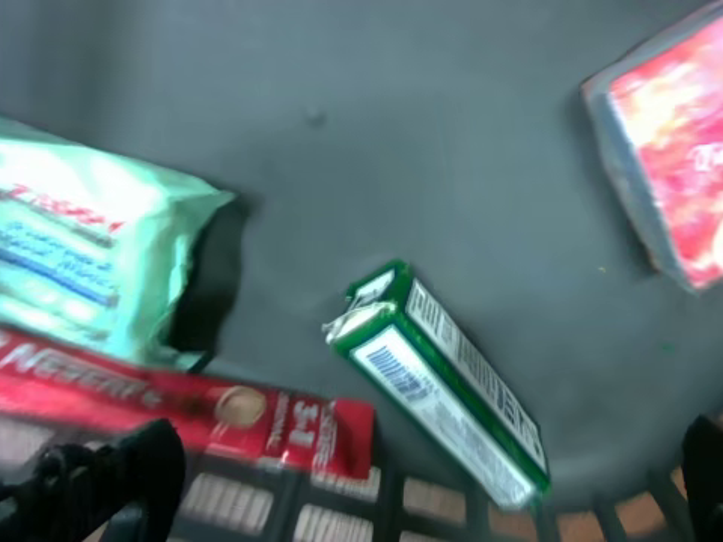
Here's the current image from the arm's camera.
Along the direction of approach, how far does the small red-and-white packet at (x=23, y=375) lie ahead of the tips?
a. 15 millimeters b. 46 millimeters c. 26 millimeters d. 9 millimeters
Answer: b. 46 millimeters
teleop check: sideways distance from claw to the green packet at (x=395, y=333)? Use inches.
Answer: Left 0.4 inches
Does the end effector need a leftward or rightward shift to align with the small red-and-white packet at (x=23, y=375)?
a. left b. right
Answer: a. left
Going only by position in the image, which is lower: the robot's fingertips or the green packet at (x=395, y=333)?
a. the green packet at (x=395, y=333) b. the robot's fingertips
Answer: b. the robot's fingertips
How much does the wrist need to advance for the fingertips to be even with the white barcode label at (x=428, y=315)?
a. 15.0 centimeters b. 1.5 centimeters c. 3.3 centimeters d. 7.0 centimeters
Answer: d. 7.0 centimeters
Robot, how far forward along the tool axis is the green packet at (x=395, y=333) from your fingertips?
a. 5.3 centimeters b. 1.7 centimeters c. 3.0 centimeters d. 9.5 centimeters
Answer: a. 5.3 centimeters
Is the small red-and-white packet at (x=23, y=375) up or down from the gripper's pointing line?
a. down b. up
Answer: a. down
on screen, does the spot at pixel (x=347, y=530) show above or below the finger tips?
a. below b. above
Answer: a. below
